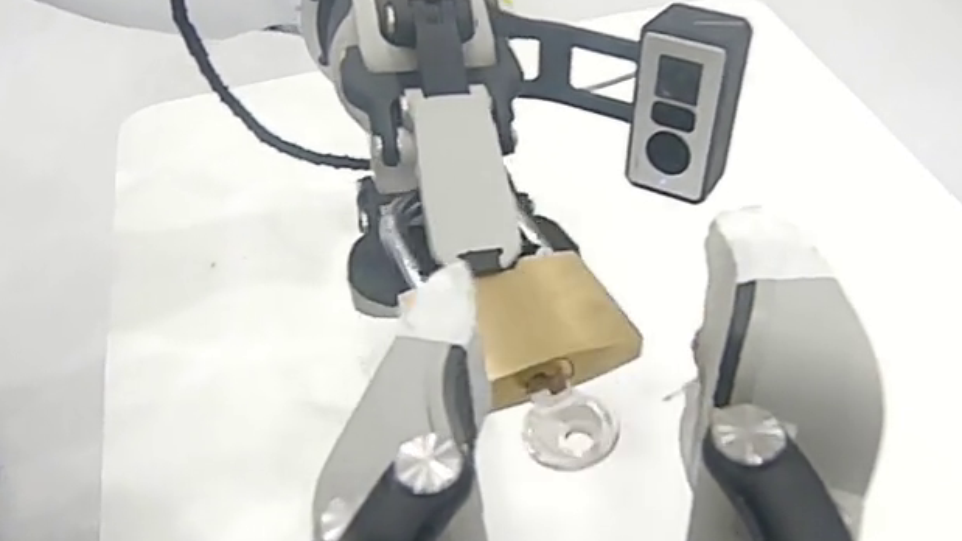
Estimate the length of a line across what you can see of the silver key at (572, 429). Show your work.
True span ~ 5.6 cm
Opposite edges: (521, 429), (619, 429)
Apparent span = 619 - 521 = 98 px
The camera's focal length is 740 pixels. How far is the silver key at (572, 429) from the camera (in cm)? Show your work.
Depth = focal length * true span / apparent span = 740 * 5.6 / 98 = 42.3 cm
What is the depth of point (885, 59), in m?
2.090
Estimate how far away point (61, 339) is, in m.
1.381
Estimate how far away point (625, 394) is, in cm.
43.7
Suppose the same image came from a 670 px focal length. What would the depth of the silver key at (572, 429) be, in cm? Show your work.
Depth = focal length * true span / apparent span = 670 * 5.6 / 98 = 38.3 cm
